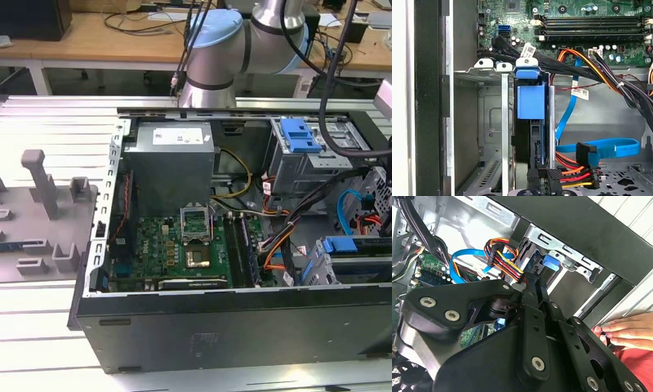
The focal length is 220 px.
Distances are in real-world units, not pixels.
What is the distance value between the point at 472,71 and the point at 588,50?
16.9 centimetres

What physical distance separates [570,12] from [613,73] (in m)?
0.12

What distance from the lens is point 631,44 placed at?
30.4 centimetres

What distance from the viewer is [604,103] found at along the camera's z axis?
326mm

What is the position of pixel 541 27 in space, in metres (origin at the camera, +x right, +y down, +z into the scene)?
(0.026, -0.097, 0.303)

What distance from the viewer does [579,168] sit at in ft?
0.60

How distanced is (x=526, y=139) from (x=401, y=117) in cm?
25.5

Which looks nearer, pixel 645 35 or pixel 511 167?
pixel 511 167

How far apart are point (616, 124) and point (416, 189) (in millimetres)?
271

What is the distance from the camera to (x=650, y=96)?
276mm

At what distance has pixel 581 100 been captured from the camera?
32.8 cm

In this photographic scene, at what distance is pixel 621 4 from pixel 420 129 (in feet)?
0.98

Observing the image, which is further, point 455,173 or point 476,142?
point 476,142

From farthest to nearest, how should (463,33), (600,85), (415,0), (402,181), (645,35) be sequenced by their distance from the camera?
(402,181)
(600,85)
(645,35)
(463,33)
(415,0)

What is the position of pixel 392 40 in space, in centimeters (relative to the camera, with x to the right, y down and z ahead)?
(-20.3, -9.0, 34.8)

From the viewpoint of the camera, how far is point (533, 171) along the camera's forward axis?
16.4cm

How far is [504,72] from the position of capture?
17.7 centimetres

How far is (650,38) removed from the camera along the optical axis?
0.924 ft

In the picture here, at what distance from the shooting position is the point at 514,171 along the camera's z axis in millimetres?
182

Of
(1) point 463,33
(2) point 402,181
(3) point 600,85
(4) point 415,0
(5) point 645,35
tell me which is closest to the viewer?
(4) point 415,0

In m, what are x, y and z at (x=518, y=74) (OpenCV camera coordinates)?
(-0.003, -0.018, 0.169)

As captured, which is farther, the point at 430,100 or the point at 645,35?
the point at 645,35

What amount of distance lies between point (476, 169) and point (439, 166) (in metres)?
0.16
